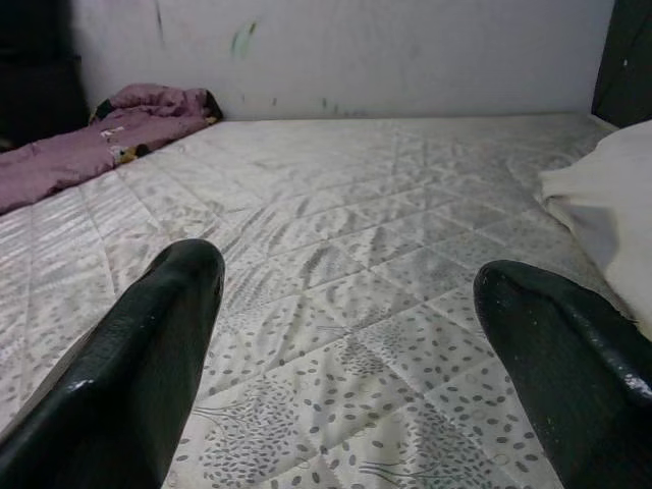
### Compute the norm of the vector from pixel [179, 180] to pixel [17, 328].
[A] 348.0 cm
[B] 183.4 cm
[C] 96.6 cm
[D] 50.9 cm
[D]

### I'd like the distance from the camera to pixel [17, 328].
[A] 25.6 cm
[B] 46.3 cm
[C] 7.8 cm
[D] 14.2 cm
[B]

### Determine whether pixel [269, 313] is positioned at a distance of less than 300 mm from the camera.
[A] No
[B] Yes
[A]

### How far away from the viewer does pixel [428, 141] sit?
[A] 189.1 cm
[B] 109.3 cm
[B]

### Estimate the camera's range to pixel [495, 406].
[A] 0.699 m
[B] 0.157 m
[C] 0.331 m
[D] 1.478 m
[C]

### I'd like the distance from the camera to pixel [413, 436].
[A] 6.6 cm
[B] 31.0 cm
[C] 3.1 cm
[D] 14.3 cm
[B]

